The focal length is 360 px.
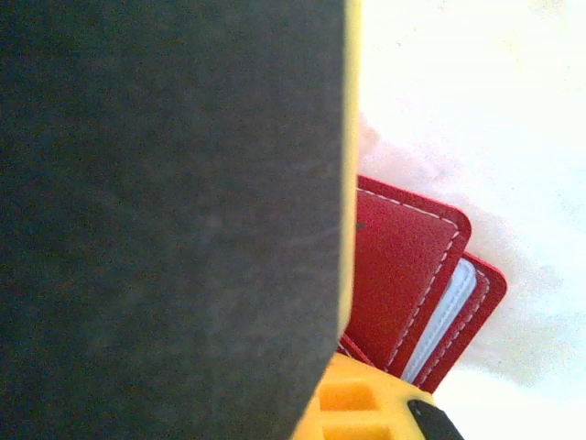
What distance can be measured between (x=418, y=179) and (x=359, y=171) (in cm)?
1.4

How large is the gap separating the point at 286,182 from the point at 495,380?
0.299 feet

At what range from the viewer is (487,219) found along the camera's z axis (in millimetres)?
82

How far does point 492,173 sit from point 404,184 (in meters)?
0.019

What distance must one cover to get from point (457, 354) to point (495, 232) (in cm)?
2.9

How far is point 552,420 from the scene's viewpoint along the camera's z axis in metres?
0.085

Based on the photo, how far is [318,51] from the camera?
2.3 cm

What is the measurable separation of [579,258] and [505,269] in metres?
0.015

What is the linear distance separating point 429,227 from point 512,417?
5.4 cm

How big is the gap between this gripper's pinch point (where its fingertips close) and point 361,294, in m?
0.026

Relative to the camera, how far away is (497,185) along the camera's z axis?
0.080 metres

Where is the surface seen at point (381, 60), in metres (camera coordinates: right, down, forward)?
(0.020, -0.038, 0.082)

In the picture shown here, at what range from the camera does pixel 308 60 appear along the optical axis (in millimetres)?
22

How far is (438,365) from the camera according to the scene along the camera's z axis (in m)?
0.080

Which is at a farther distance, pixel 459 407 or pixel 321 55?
pixel 459 407

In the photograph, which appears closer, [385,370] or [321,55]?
[321,55]

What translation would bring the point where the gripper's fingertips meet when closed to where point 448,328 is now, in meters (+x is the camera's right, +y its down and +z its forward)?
(0.033, -0.012, -0.014)

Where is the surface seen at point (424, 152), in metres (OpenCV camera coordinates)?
(0.030, -0.016, 0.083)

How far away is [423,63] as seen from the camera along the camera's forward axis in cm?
8.0

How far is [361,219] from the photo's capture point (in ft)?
0.266

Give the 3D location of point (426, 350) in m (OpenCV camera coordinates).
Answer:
(0.030, 0.028, 0.080)

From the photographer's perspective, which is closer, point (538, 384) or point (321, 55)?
point (321, 55)

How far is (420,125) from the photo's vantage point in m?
0.082
